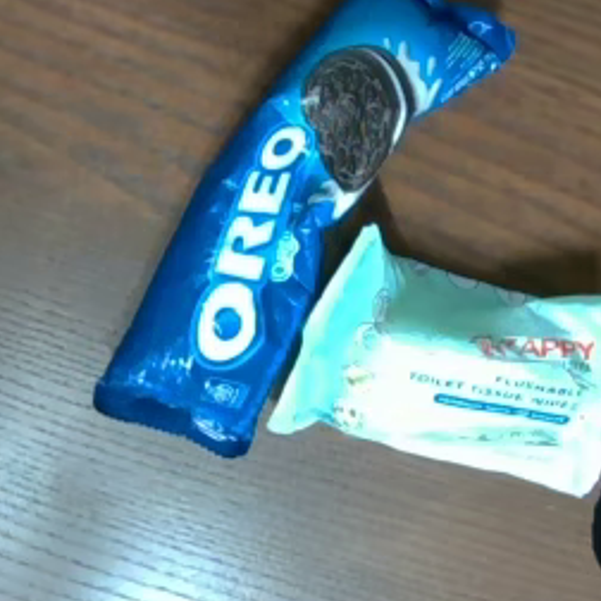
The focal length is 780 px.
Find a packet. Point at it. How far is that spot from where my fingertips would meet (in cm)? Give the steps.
Where the fingertips would meet: at (219, 498), depth: about 9.5 cm
Packet: at (466, 373), depth: about 26.2 cm
Ahead = object depth - fingertip depth = 26.2 - 9.5 = 16.7 cm
Right of the fingertips: about 8.2 cm
Down from the fingertips: about 1.7 cm
Straight-line distance = sqrt(ahead^2 + right^2 + down^2) = sqrt(16.7^2 + 8.2^2 + 1.7^2) = 18.7 cm
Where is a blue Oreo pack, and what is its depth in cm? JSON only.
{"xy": [406, 46], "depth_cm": 26.2}
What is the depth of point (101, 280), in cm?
29.5
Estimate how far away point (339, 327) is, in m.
0.267
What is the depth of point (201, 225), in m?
0.274
